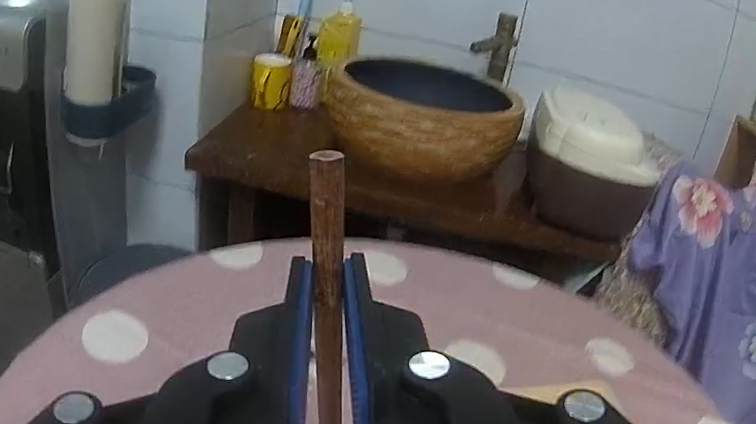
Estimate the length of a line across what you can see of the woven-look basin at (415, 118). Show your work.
Physical size ≈ 34.7 cm
Opposite edges: (327, 95), (512, 146)
Size in the image = √((512 - 327)² + (146 - 95)²) = 192 px
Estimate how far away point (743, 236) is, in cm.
70.0
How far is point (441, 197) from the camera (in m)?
0.838
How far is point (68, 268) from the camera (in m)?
0.830
